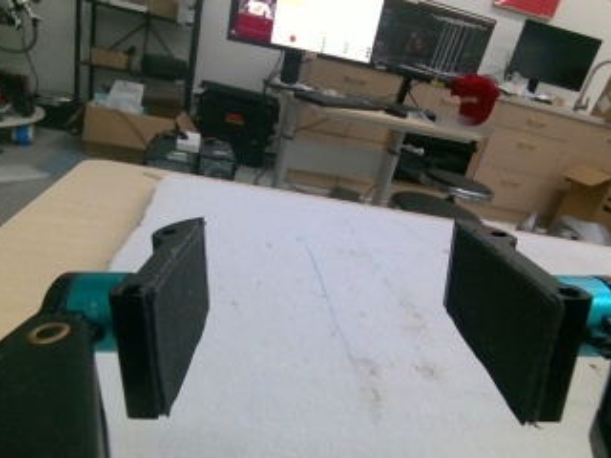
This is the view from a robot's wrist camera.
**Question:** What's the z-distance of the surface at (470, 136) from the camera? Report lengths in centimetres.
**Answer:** 172

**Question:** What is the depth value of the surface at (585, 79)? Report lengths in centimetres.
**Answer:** 305

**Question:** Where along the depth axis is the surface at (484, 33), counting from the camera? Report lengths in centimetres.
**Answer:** 168

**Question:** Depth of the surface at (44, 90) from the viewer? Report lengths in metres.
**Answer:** 2.80

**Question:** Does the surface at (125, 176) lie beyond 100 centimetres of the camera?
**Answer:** no

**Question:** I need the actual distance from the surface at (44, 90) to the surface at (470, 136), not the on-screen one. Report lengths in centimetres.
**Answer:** 278

